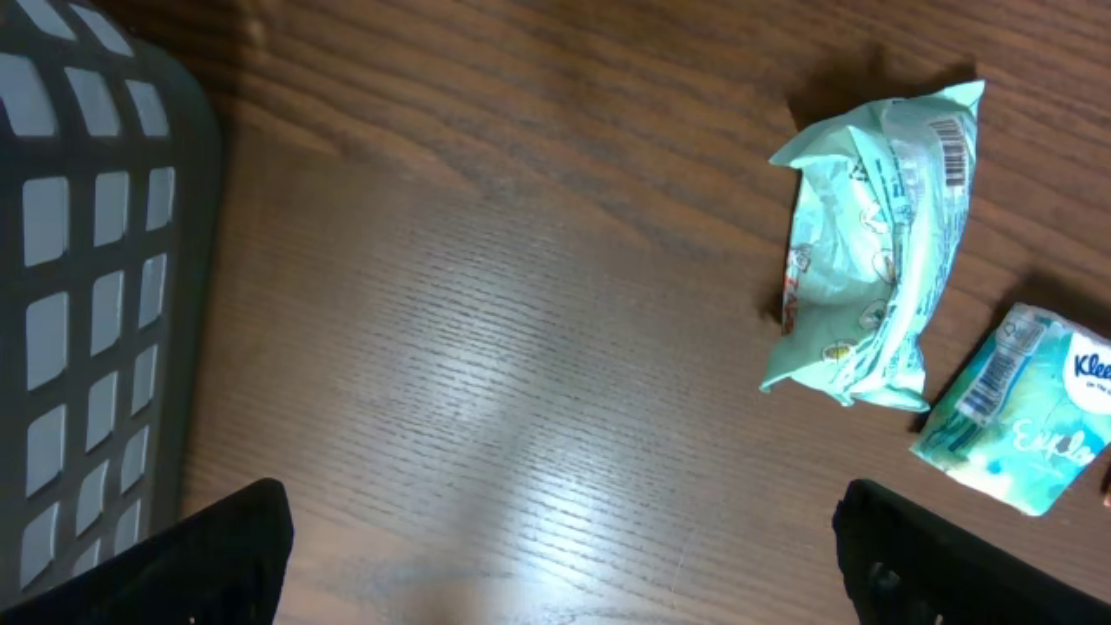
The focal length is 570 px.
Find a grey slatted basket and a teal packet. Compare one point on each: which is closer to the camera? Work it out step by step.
Grey slatted basket: pixel (110, 136), depth ≈ 15.9 cm
Teal packet: pixel (886, 158), depth ≈ 18.2 cm
Comparison: 15.9 < 18.2
Answer: grey slatted basket
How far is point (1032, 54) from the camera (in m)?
0.205
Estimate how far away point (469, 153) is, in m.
0.229
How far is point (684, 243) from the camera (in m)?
0.234
